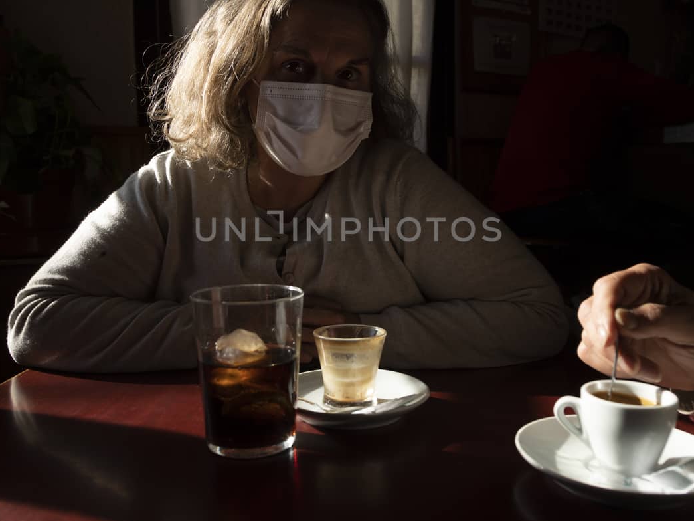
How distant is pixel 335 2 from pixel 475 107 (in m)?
2.51

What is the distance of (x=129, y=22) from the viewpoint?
8.93 feet

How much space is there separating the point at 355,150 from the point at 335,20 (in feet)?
0.85

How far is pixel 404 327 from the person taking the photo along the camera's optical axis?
105 cm

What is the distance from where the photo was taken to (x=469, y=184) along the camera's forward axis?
145 inches

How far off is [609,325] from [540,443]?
16 centimetres

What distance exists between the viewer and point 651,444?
0.58 m

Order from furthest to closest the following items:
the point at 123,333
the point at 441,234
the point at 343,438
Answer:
the point at 441,234 > the point at 123,333 > the point at 343,438

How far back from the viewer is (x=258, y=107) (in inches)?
52.3

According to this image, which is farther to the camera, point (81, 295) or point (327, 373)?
point (81, 295)

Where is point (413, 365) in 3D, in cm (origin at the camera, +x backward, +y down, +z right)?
(-102, 16, 10)

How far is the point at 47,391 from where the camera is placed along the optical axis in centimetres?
89

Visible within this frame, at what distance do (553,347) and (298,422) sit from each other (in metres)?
0.50

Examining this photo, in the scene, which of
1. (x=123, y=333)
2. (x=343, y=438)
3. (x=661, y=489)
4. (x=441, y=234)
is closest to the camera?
(x=661, y=489)

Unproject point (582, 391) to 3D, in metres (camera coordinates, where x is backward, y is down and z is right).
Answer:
(-0.63, 0.12, 0.22)

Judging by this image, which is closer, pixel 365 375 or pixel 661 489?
pixel 661 489

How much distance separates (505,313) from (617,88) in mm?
2323

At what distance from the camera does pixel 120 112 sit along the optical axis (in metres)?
2.74

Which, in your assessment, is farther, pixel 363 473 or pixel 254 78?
pixel 254 78

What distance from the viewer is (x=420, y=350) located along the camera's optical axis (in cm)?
102

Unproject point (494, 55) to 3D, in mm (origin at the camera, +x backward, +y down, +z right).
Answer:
(-3720, -1138, 819)

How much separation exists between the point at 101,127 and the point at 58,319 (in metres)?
1.86

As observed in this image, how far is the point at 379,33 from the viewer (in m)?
1.45
